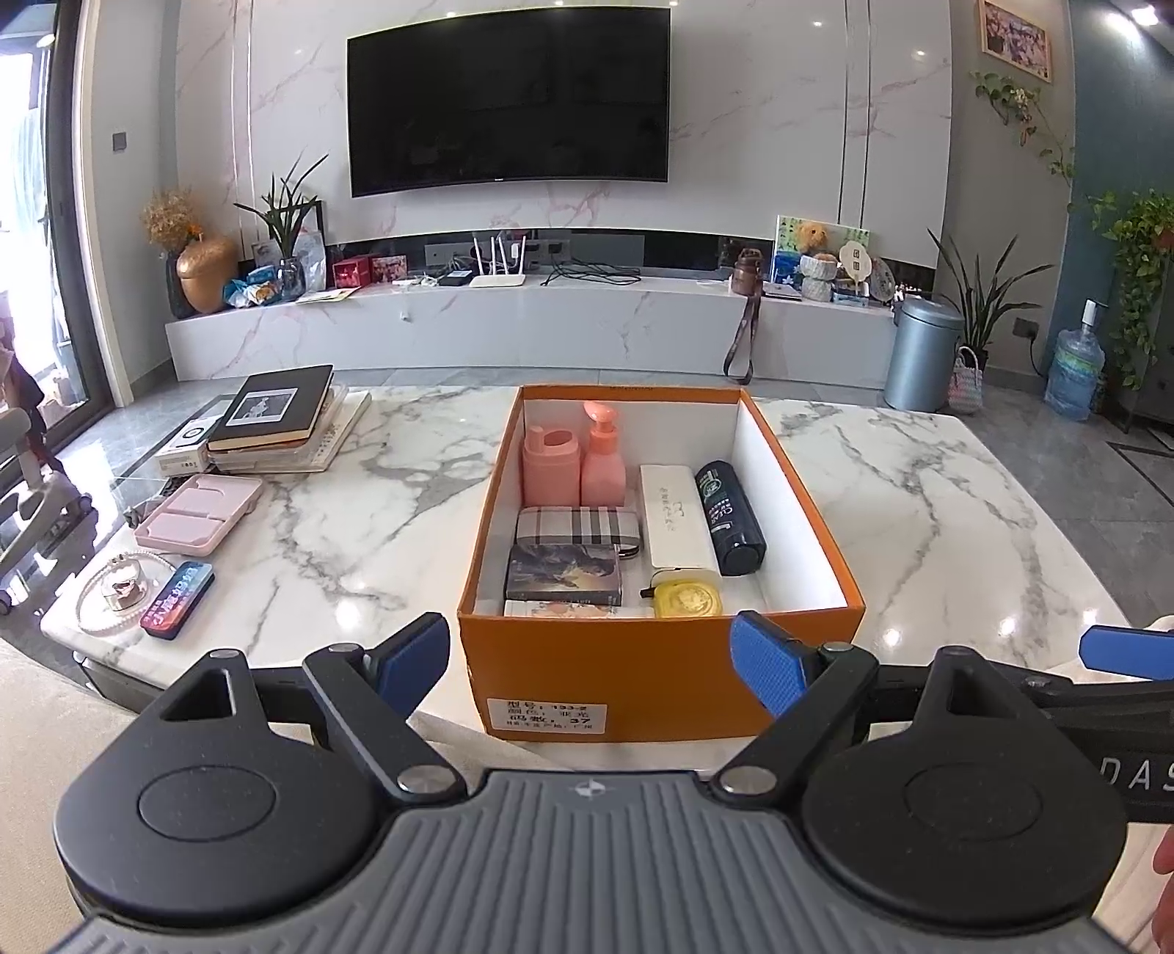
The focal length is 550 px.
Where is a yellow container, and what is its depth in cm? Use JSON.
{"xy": [689, 598], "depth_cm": 38.7}
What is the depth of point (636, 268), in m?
1.94
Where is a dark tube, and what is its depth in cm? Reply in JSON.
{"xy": [728, 518], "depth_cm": 45.0}
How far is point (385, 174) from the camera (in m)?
1.66
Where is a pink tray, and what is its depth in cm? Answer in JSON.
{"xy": [199, 512], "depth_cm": 46.8}
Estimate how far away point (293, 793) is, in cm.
5.1
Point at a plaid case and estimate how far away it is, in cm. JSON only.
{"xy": [577, 526], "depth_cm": 45.6}
